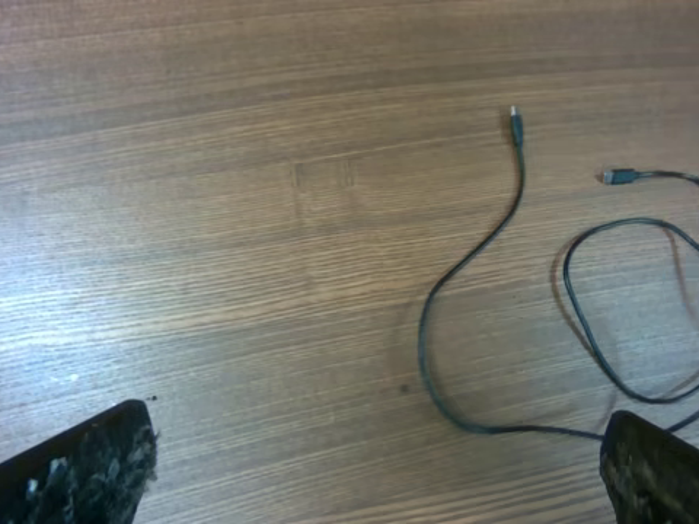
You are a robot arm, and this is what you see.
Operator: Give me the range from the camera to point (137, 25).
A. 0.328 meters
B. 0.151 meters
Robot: A
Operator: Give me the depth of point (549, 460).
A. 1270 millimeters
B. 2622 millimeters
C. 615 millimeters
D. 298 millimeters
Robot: D
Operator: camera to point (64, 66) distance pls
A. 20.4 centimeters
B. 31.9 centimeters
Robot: B
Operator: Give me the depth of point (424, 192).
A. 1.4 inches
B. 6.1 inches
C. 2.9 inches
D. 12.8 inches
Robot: D
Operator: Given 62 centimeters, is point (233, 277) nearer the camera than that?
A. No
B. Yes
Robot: B
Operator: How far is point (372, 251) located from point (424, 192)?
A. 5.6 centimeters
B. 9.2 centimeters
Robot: A
